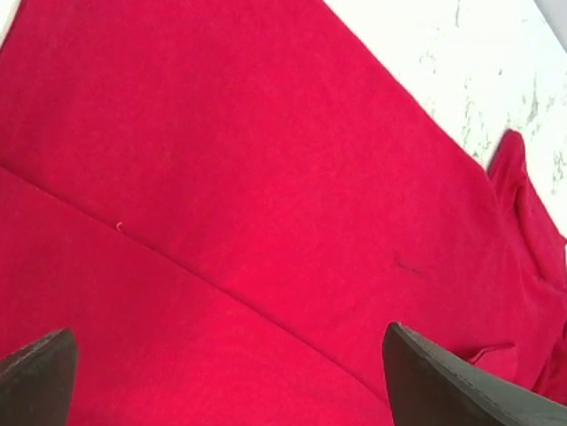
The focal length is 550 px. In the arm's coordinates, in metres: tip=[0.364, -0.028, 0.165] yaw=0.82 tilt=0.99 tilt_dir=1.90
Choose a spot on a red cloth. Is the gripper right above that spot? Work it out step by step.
Red cloth: at (192, 181)
Going straight down, the gripper lands at: (56, 302)
Gap right in the picture ≈ 0.079 m
Gap up in the picture ≈ 0.065 m
Picture right, in the arm's axes = (cos(yaw), sin(yaw)) = (cos(0.82), sin(0.82)) = (0.682, 0.731)
Picture up, in the arm's axes = (-sin(yaw), cos(yaw)) = (-0.731, 0.682)
Move = gap right * picture right + gap up * picture up = 0.079 * (0.682, 0.731) + 0.065 * (-0.731, 0.682) = (0.006, 0.102) m
New position = tip + move = (0.364, -0.028) + (0.006, 0.102) = (0.370, 0.074) m
Length of the move = sqrt(0.006^2 + 0.102^2) = 0.102 m
Lined up (within 0.02 m)? 0.102 >= 0.02, so no
